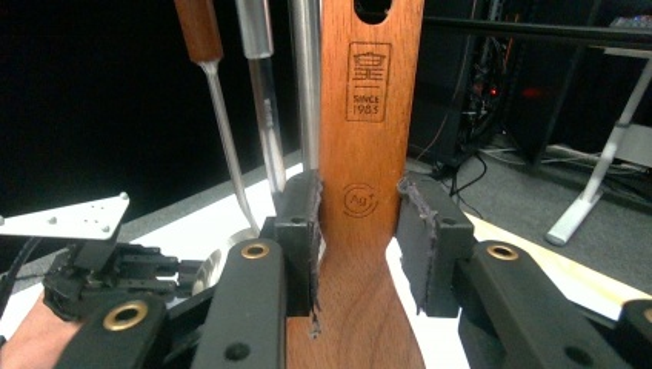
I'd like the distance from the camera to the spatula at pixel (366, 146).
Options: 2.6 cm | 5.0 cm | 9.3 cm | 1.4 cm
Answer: 9.3 cm
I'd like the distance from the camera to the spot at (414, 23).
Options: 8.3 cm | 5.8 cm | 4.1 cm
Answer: 8.3 cm
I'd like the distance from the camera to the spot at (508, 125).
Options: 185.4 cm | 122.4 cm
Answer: 185.4 cm
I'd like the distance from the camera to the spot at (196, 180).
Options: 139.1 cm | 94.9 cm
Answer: 139.1 cm
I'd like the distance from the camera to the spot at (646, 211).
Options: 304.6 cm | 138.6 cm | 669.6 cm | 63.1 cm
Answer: 138.6 cm
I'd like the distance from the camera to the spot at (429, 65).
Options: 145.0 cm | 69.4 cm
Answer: 145.0 cm
